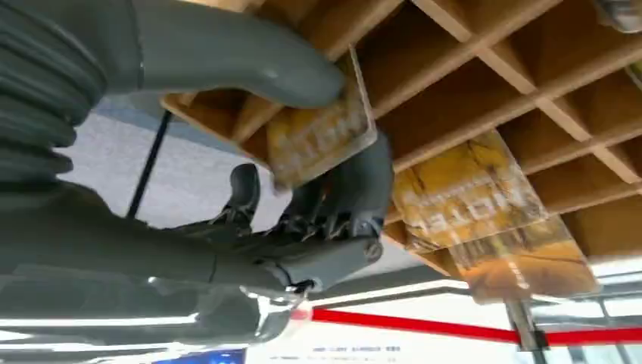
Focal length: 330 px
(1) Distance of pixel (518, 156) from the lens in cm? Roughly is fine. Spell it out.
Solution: fourteen centimetres
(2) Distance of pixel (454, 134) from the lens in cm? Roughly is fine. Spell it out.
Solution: thirteen centimetres
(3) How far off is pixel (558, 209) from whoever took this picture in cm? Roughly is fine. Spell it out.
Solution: fourteen centimetres
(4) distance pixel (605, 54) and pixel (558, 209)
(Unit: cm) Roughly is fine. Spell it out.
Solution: seven centimetres
